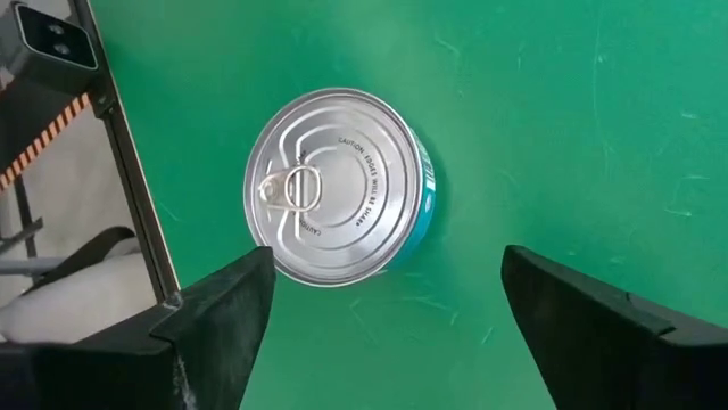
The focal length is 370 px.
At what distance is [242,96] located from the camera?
0.229 metres

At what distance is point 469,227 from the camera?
16.9 centimetres

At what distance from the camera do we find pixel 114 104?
27.6cm

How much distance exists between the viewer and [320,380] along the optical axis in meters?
0.192

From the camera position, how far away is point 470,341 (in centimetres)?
16.5

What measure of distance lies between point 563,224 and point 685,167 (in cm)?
4.7

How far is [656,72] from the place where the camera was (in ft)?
0.477

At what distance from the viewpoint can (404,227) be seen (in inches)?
5.98

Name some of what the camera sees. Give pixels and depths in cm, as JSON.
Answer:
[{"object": "green mat", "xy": [546, 125], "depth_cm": 16.0}]

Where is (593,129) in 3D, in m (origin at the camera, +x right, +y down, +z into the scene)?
(0.096, -0.031, 0.153)

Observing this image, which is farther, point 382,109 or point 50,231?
point 50,231

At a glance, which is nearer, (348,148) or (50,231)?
(348,148)

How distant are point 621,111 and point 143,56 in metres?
0.300

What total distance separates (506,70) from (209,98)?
180mm

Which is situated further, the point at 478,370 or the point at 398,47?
the point at 398,47

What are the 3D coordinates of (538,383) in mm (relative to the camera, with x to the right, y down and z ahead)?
(73, 75, 153)

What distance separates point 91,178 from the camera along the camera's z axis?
158.7 centimetres

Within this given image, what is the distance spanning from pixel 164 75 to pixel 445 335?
9.79 inches
